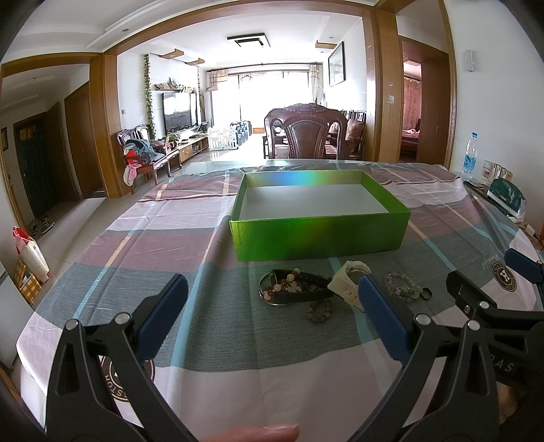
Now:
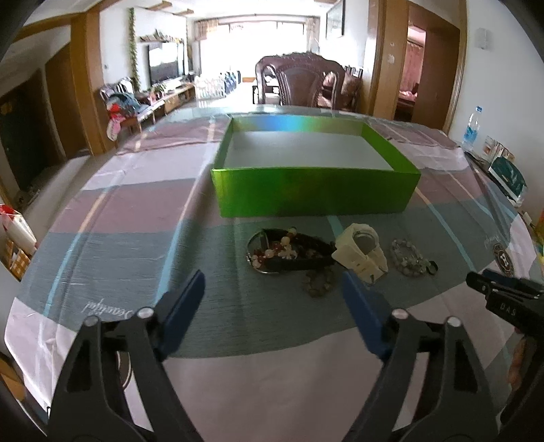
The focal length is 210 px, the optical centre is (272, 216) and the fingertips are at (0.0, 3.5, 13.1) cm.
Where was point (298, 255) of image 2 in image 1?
[302, 290]
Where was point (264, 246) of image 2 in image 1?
[273, 282]
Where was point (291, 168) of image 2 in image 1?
[297, 218]
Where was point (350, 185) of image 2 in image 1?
[346, 230]
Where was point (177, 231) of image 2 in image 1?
[200, 271]
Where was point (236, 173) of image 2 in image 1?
[250, 224]
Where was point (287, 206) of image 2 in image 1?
[294, 250]
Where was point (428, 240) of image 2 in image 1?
[422, 269]
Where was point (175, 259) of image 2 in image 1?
[199, 293]
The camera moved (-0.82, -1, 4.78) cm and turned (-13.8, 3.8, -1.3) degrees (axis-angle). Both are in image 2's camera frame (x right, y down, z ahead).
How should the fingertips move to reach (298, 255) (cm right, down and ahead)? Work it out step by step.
Match in image 1: (302, 290)
Lens distortion: too large to triangulate
Estimated depth ≈ 20.6 cm
Right of the camera = (x - centre x) * depth / focal length = (298 - 272) * 20.6 / 210 = 2.6 cm
Down from the camera = (y - centre y) * depth / focal length = (255 - 216) * 20.6 / 210 = 3.8 cm
Offset = (right, down, depth) - fingertips = (2.6, 3.8, 20.6) - (0.0, 3.5, 13.1) = (2.6, 0.3, 7.5) cm
Would the fingertips close on that exact spot? no
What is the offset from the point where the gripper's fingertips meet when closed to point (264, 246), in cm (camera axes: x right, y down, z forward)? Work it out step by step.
Match in image 1: (273, 282)
Lens distortion: too large to triangulate
Estimated depth ≈ 21.0 cm
Right of the camera = (x - centre x) * depth / focal length = (264 - 272) * 21.0 / 210 = -0.8 cm
Down from the camera = (y - centre y) * depth / focal length = (246 - 216) * 21.0 / 210 = 3.0 cm
Offset = (right, down, depth) - fingertips = (-0.8, 3.0, 21.0) - (0.0, 3.5, 13.1) = (-0.8, -0.5, 7.9) cm
Would the fingertips close on that exact spot? no
